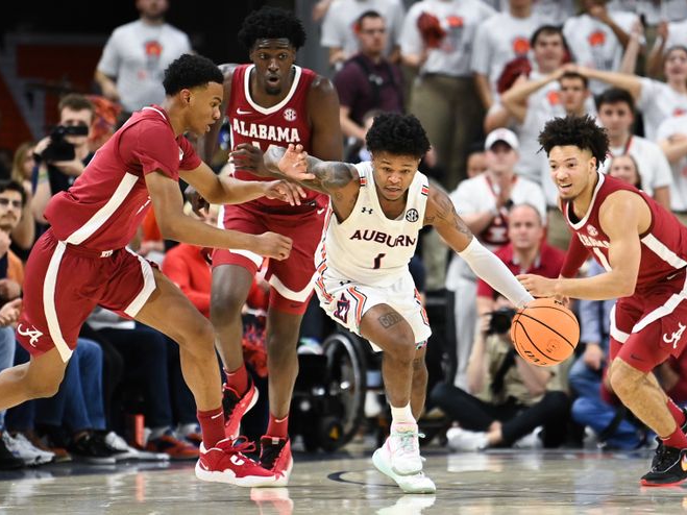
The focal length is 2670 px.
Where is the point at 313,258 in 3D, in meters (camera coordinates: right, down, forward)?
(-0.16, 0.00, 14.04)

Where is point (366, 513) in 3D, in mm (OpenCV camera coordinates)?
(93, 1041, 10867)

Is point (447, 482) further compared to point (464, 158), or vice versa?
point (464, 158)

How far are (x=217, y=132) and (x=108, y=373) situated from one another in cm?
344

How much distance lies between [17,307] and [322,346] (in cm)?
450

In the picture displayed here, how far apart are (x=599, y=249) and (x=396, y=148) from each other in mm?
1761

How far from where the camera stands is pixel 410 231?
12797 mm

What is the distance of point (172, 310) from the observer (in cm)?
1237

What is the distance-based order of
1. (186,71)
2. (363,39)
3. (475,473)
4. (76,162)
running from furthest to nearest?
(363,39) > (76,162) > (475,473) > (186,71)

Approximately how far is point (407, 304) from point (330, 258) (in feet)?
1.57

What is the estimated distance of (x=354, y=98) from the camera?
22.6 m

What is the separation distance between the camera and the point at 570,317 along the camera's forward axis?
41.6ft

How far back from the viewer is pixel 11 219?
17174 mm

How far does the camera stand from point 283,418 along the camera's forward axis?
1373 cm

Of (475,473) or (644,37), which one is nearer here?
(475,473)

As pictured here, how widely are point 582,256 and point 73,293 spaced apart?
3051 millimetres

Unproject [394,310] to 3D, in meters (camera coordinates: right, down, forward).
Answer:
(0.24, 0.25, 12.70)

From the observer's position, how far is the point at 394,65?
918 inches

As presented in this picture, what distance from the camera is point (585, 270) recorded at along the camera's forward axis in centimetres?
2056

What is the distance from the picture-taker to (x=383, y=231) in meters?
12.7

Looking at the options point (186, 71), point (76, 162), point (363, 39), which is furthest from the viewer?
point (363, 39)

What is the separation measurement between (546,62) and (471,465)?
7.49 meters

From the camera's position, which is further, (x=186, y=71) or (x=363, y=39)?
(x=363, y=39)
